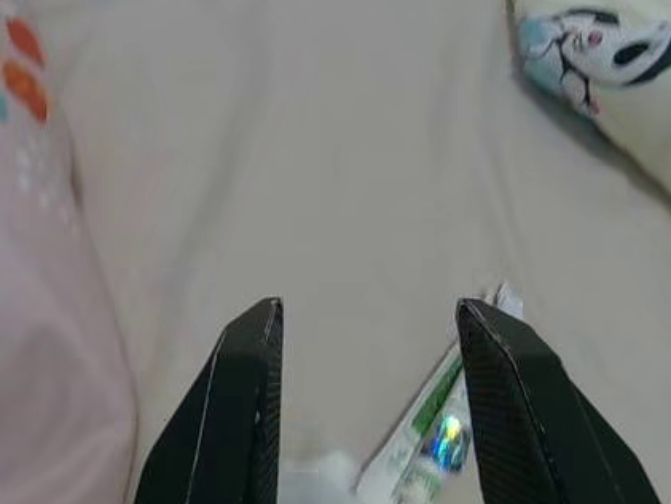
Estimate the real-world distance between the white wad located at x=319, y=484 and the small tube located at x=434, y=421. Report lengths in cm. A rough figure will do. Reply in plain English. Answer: It's about 7 centimetres.
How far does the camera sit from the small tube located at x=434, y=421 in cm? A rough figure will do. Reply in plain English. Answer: Roughly 33 centimetres from the viewpoint.
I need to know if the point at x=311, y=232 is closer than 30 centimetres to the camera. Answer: no
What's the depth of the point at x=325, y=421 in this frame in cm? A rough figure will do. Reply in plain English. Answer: Its depth is about 33 centimetres.
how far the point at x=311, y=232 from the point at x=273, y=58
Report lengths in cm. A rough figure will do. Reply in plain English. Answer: Estimated: 17 centimetres.
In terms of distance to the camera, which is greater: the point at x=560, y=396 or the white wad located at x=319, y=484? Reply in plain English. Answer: That's the white wad located at x=319, y=484.
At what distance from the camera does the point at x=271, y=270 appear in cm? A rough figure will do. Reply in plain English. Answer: Depth: 38 centimetres.
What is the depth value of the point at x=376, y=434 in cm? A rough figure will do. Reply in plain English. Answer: About 34 centimetres.
